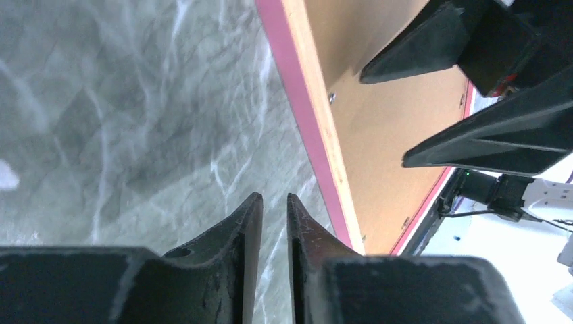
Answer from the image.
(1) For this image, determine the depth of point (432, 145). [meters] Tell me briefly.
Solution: The camera sees point (432, 145) at a depth of 0.157 meters.
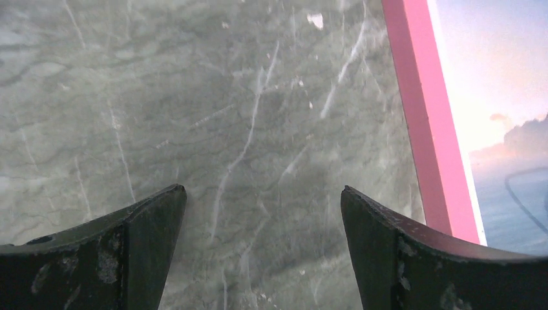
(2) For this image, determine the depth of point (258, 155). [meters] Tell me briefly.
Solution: The camera sees point (258, 155) at a depth of 0.171 meters.
